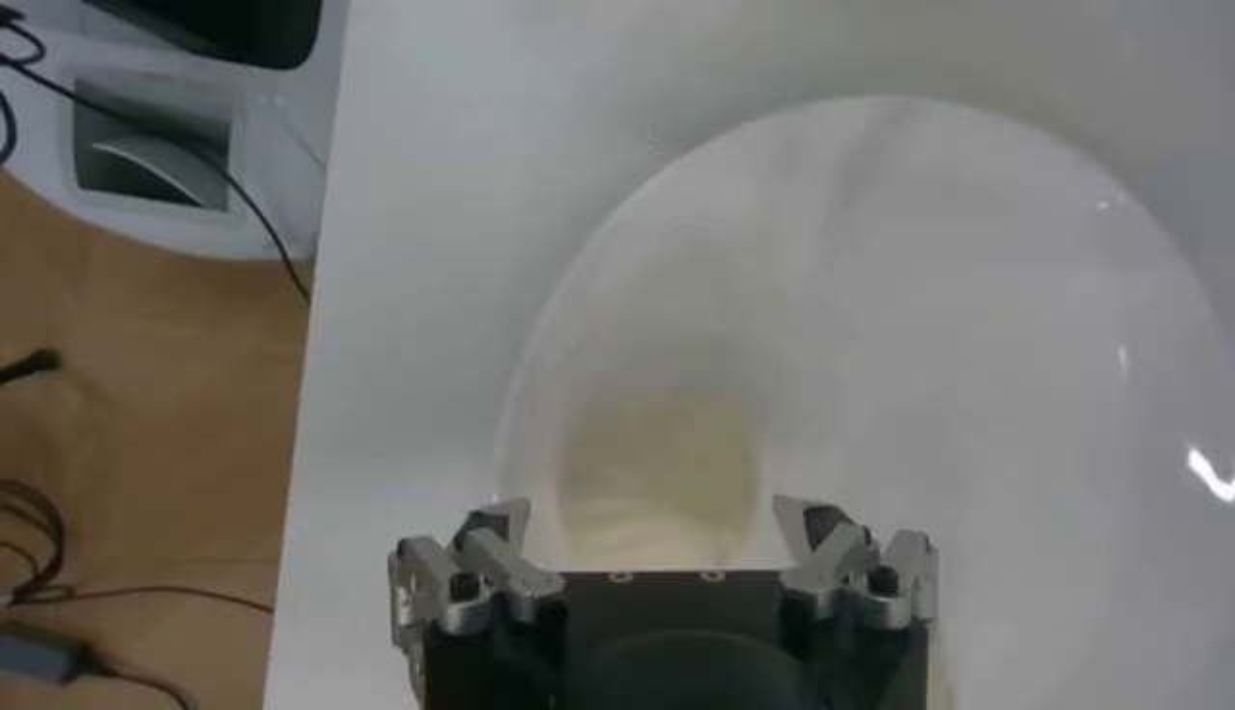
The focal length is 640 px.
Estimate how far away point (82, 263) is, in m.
0.960
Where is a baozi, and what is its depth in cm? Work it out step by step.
Location: (653, 462)
Edges: (558, 480), (759, 480)
Apparent size = 759 - 558 = 201 px
True size: about 8.3 cm
Distance from the camera = focal length * true size / apparent size = 640 * 8.3 / 201 = 26.4 cm
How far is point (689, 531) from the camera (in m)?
0.260
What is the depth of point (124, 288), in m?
0.967
